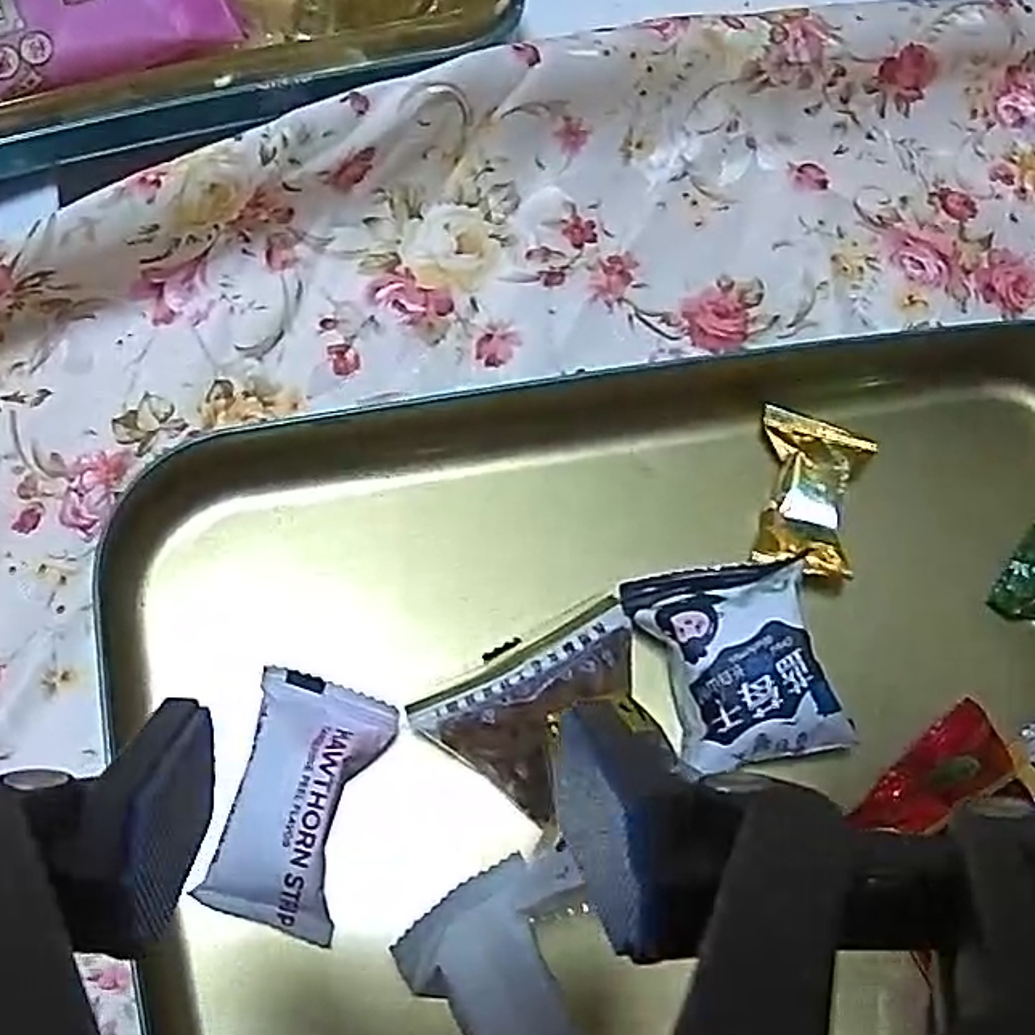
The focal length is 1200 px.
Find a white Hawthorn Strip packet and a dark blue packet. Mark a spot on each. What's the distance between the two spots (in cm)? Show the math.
White Hawthorn Strip packet: pixel (293, 802), depth ≈ 27.8 cm
Dark blue packet: pixel (743, 670), depth ≈ 28.4 cm
Offset across the image ≈ 11.4 cm
Depth offset = 28.4 − 27.8 = 0.6 cm
Total distance = √(offset across the image² + depth offset²) = √(11.4² + 0.6²) = 11.4 cm
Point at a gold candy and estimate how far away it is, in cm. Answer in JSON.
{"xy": [807, 486], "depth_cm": 32.4}
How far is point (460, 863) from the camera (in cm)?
28.4
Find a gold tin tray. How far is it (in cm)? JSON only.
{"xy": [944, 381], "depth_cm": 34.1}
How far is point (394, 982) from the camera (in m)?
0.272
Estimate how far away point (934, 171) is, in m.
0.384
